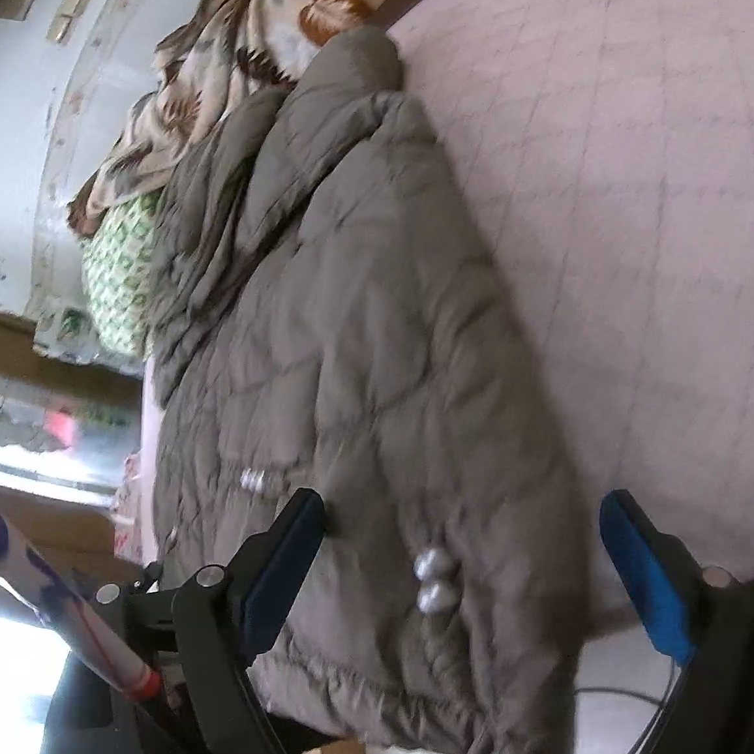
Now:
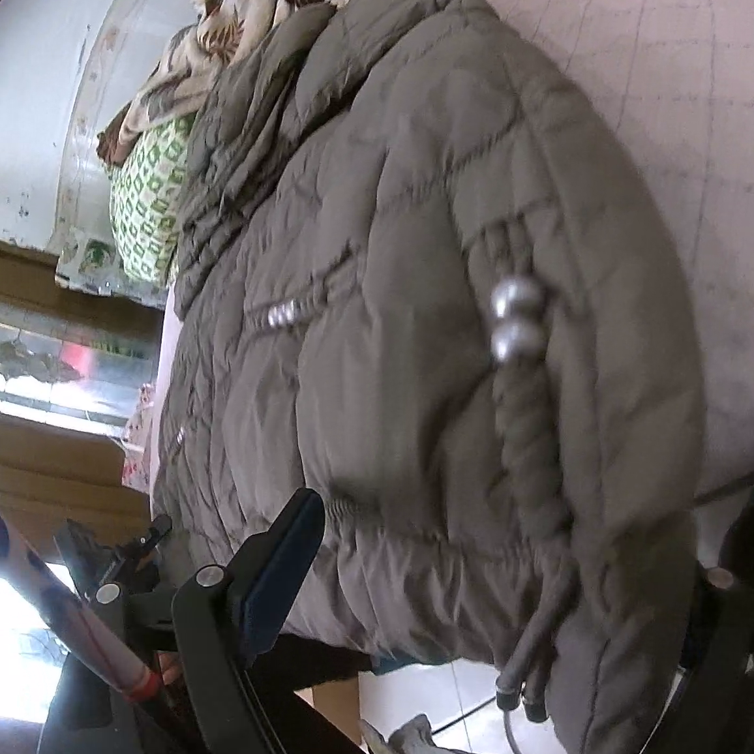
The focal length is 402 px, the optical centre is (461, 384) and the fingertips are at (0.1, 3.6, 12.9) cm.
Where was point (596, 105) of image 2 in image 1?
[524, 296]
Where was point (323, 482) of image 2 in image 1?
[308, 641]
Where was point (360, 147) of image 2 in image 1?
[300, 333]
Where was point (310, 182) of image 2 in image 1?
[263, 332]
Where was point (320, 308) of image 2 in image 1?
[286, 496]
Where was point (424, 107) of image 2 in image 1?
[347, 328]
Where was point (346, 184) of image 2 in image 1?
[289, 384]
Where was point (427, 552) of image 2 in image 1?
[394, 699]
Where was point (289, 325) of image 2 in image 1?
[260, 494]
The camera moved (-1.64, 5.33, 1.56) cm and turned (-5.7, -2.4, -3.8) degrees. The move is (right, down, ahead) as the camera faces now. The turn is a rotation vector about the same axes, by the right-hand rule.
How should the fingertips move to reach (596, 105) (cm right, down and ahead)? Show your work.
In image 1: (524, 296)
Lens distortion: too large to triangulate
Estimated depth ≈ 11.6 cm
Right of the camera ≈ 5.0 cm
Down from the camera ≈ -10.3 cm
From the fingertips = (right, down, depth) - fingertips = (5.0, -10.3, 11.6) - (0.1, 3.6, 12.9) = (4.9, -13.9, -1.3) cm
Is that point where the fingertips would close? no
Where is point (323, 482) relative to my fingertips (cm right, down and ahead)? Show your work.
In image 1: (308, 641)
Lens distortion: too large to triangulate
Estimated depth ≈ 12.4 cm
Right of the camera ≈ -4.6 cm
Down from the camera ≈ 3.2 cm
From the fingertips = (right, down, depth) - fingertips = (-4.6, 3.2, 12.4) - (0.1, 3.6, 12.9) = (-4.7, -0.4, -0.5) cm
Is that point where the fingertips would close? maybe
